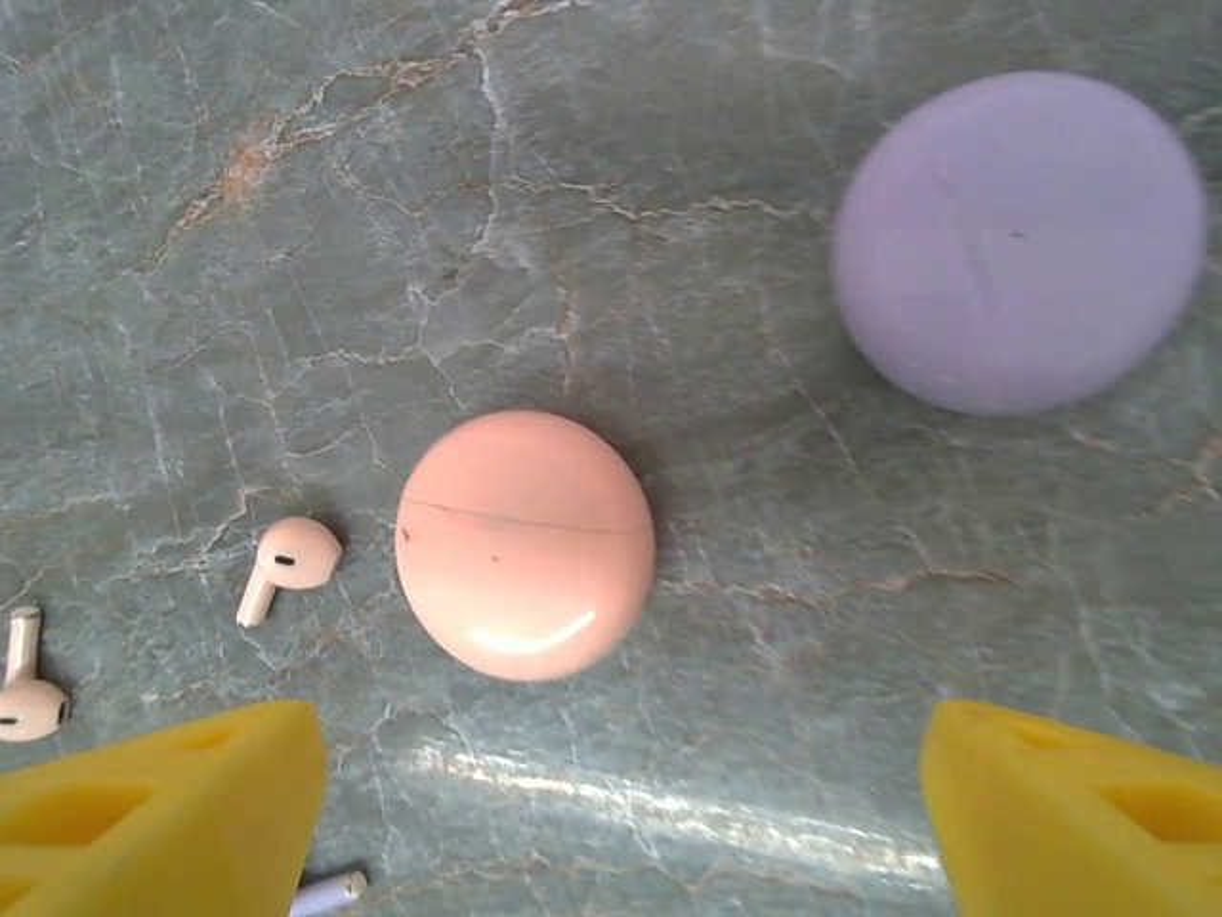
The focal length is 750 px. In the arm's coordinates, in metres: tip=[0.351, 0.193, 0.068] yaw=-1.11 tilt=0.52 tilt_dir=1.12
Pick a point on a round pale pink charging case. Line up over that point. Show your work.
Round pale pink charging case: pixel (524, 530)
Spot straight below the gripper: (709, 625)
Offset right in the picture ≈ -0.027 m
Offset up in the picture ≈ 0.020 m
Picture right, in the arm's axes = (cos(yaw), sin(yaw)) = (cos(-1.11), sin(-1.11)) = (0.445, -0.896)
Picture up, in the arm's axes = (-sin(yaw), cos(yaw)) = (0.896, 0.445)
Move = offset right * picture right + offset up * picture up = -0.027 * (0.445, -0.896) + 0.020 * (0.896, 0.445) = (0.006, 0.033) m
New position = tip + move = (0.351, 0.193) + (0.006, 0.033) = (0.357, 0.226) m
Length of the move = sqrt(0.006^2 + 0.033^2) = 0.034 m
Already lined up (within 0.02 m)? 0.034 >= 0.02, so no
